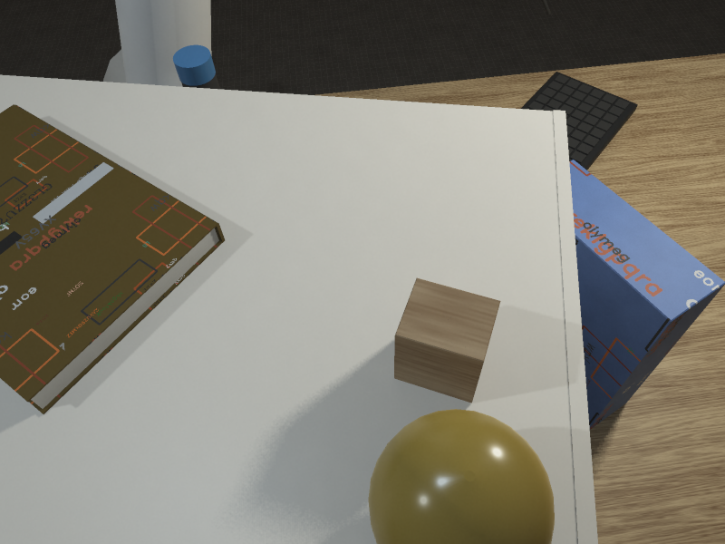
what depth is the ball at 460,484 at about 18.9 cm
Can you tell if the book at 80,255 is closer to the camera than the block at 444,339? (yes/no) no
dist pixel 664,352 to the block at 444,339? about 34.2 cm
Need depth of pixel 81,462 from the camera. about 26.5 cm
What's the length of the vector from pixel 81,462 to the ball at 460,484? about 17.5 cm
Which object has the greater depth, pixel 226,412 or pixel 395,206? pixel 395,206
